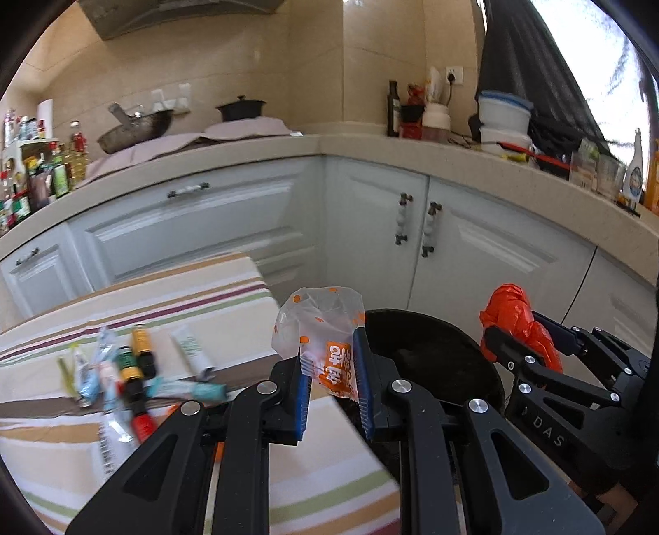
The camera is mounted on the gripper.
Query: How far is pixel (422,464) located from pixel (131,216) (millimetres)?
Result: About 749 millimetres, straight-line.
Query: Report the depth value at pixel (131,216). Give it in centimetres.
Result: Approximately 50.1 centimetres.
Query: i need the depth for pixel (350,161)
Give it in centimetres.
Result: Estimated at 63.7 centimetres.
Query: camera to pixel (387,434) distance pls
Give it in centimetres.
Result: I'd estimate 6.4 centimetres.
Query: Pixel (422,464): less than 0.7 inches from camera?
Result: No
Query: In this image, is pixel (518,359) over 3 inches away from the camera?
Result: Yes
